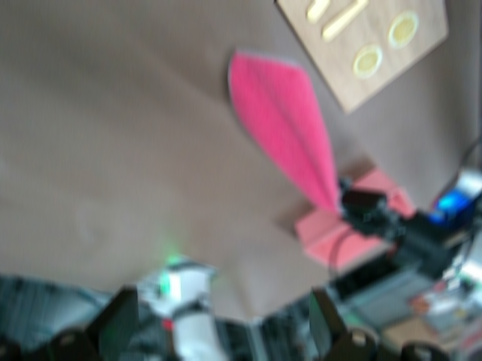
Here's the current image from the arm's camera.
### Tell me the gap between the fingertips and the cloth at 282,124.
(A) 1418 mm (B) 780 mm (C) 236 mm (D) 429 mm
D

